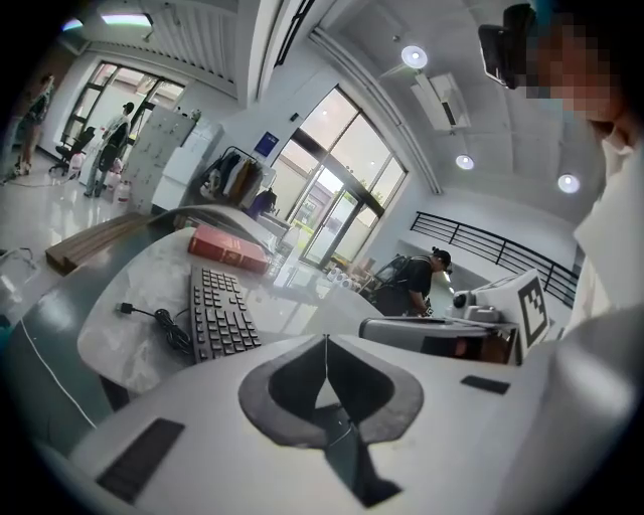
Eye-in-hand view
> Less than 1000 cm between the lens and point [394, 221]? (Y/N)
Y.
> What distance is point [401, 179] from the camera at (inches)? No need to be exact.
178 in.
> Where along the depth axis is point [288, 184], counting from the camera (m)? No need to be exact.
3.23 m.
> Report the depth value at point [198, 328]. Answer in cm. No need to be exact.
19 cm.
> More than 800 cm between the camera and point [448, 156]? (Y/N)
N.
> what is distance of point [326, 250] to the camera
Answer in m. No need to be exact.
4.33 m.
